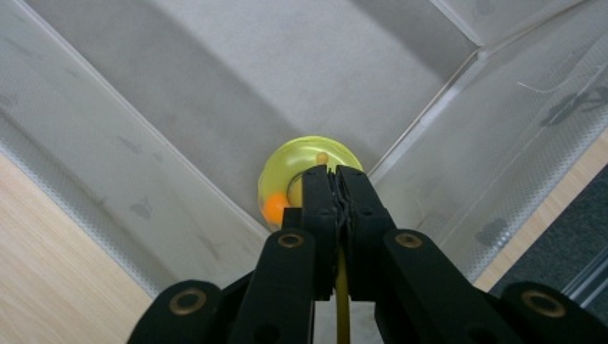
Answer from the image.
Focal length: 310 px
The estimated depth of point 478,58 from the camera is 29.0 cm.
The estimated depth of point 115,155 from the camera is 18.1 cm.
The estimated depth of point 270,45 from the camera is 29.4 cm.
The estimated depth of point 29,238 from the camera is 29.9 cm.
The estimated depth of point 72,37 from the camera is 29.3 cm.
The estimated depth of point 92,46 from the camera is 29.3 cm.
